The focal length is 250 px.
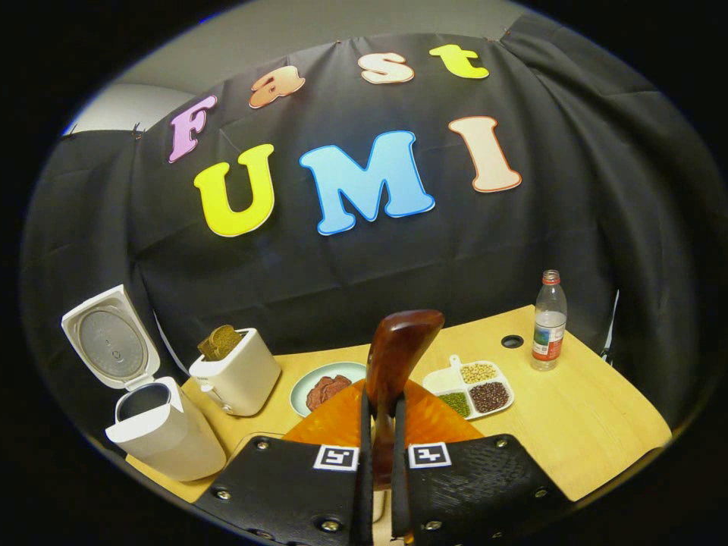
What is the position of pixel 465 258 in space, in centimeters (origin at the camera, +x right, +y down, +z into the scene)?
(29.8, -4.8, 67.3)

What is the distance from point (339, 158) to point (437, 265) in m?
0.459

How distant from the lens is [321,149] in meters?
0.639

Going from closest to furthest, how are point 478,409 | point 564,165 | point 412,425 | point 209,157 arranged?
1. point 412,425
2. point 478,409
3. point 564,165
4. point 209,157

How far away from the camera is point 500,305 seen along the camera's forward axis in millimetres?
693

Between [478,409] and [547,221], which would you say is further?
[547,221]

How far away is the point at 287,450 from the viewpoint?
2.35 inches

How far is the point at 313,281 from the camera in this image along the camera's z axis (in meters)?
0.735

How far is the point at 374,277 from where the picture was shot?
2.342 ft

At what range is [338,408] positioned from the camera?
10.0 cm

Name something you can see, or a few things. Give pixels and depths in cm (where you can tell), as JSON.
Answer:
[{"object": "spoon bowl", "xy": [399, 346], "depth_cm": 9.0}, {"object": "wooden table", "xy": [591, 425]}, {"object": "rice cooker", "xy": [158, 428]}, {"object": "white toaster", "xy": [236, 373], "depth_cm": 42.2}, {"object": "water bottle", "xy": [549, 318]}]

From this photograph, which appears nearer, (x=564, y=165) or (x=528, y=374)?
(x=528, y=374)

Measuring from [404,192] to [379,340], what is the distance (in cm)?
63.2

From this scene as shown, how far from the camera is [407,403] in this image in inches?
4.01

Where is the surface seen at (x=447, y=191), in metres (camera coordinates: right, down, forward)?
(0.235, -0.266, 0.634)

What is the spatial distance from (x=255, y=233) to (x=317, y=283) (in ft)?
0.885

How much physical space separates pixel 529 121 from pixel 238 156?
99.4 centimetres

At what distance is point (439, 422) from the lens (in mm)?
84
